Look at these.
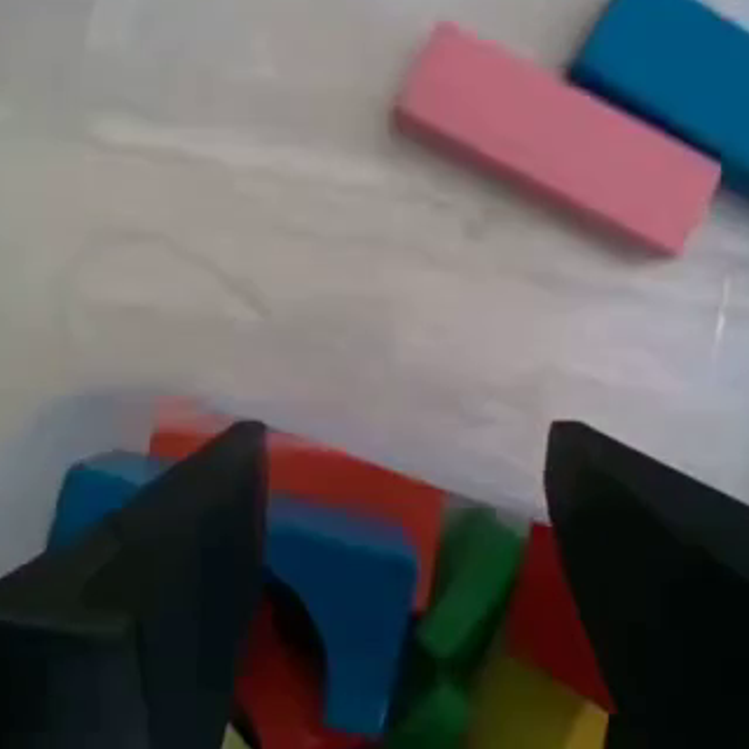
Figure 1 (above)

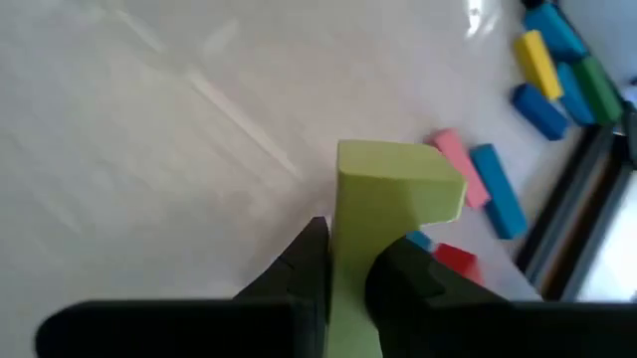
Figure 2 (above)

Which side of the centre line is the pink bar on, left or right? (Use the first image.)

Right

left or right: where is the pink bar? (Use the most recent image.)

Right

